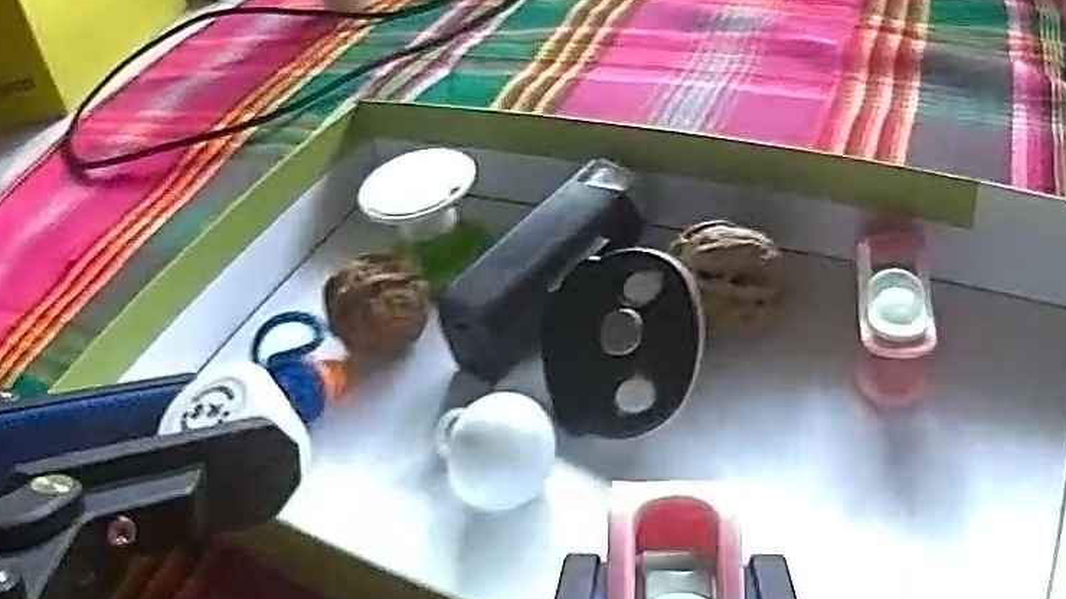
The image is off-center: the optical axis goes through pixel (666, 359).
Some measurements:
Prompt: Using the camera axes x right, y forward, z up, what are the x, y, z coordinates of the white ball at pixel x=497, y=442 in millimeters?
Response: -35, 186, -17

